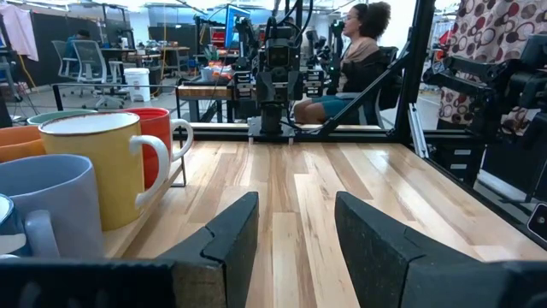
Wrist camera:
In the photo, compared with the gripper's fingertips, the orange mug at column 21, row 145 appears higher.
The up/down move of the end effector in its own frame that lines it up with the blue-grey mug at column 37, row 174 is 1.8 inches down.
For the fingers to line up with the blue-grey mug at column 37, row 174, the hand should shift 9.1 inches left.
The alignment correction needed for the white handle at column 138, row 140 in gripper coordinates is 6.2 inches left and 1.2 inches down.
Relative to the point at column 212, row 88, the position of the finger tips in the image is lower.
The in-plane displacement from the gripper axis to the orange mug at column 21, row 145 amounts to 10.8 inches left and 1.2 inches down.
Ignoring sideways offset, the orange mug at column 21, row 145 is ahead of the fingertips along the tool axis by 6.9 inches.
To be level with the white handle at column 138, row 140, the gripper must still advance 7.3 inches.
